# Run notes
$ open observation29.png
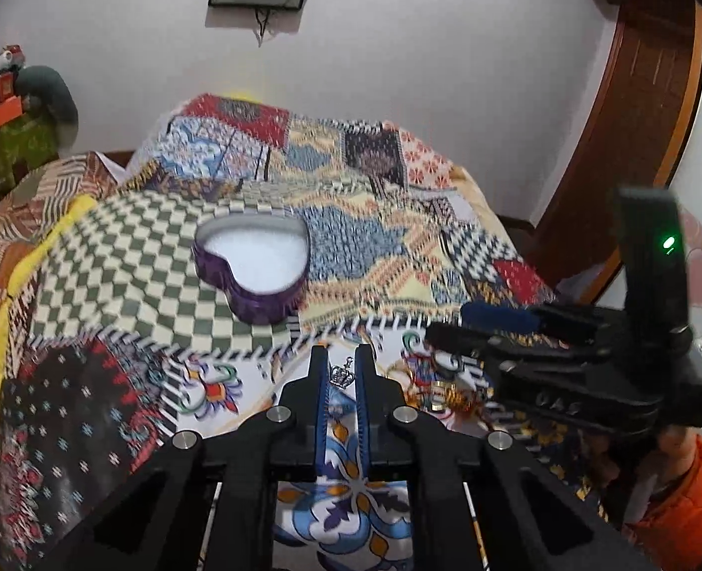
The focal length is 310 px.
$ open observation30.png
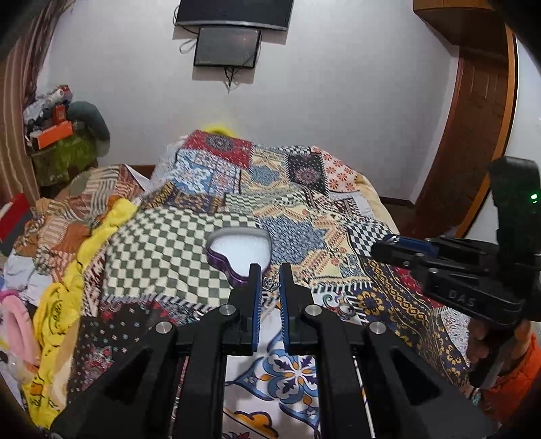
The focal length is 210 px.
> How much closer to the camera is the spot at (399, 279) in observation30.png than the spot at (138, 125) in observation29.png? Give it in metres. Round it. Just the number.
0.73
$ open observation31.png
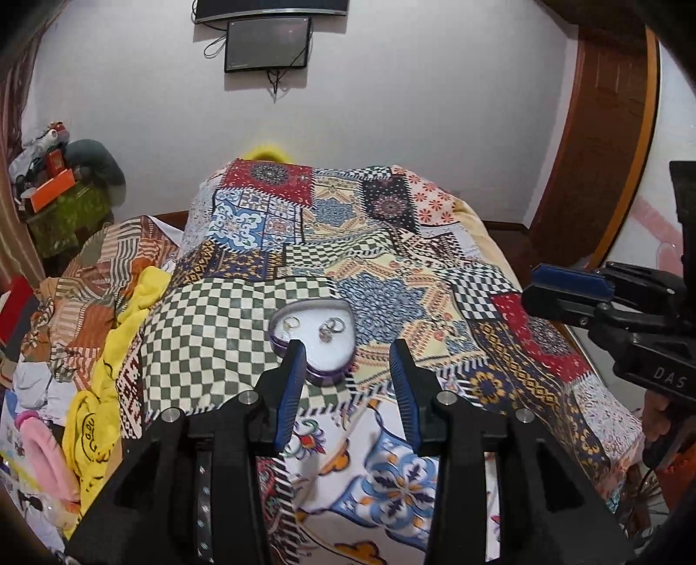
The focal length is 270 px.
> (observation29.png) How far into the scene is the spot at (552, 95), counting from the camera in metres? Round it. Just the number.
1.34
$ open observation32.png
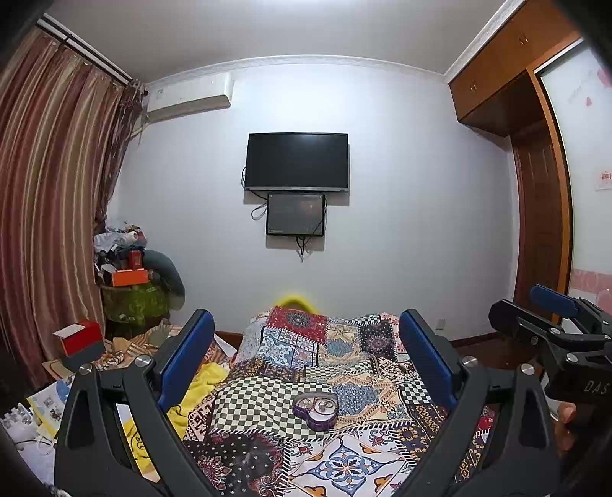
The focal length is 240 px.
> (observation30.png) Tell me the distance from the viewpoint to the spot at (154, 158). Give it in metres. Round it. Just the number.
1.38
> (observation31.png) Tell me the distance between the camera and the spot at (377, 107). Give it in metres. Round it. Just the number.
1.22
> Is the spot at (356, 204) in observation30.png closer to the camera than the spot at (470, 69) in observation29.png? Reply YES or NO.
YES
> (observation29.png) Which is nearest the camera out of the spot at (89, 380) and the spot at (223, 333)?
spot at (89, 380)
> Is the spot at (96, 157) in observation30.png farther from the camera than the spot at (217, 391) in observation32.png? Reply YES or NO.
YES
